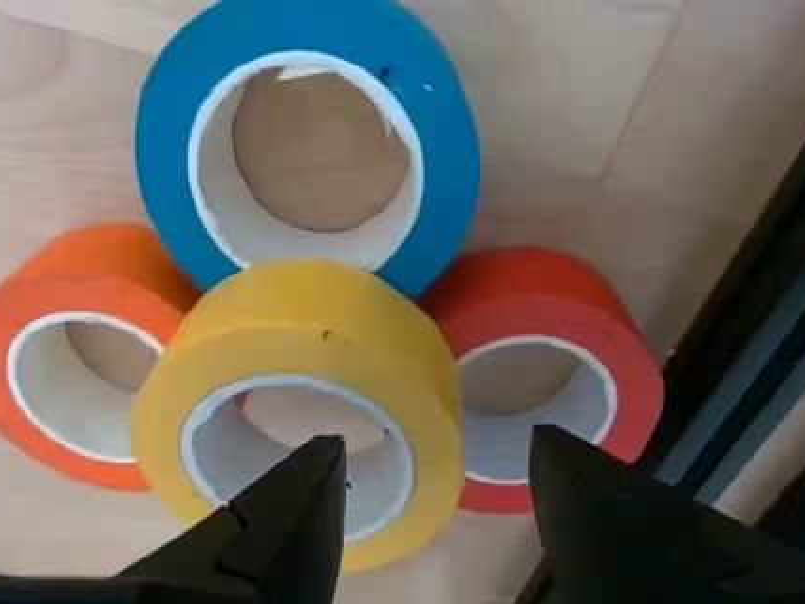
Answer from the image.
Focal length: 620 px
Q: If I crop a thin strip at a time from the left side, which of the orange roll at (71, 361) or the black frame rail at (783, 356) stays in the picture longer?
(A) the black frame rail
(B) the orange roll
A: (A)
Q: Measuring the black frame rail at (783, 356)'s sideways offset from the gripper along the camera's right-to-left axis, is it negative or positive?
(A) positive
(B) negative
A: (B)
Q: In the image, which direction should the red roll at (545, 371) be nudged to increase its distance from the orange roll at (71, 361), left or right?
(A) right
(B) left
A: (A)
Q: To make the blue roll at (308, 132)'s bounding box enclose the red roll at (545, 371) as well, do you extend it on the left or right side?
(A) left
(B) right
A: (B)
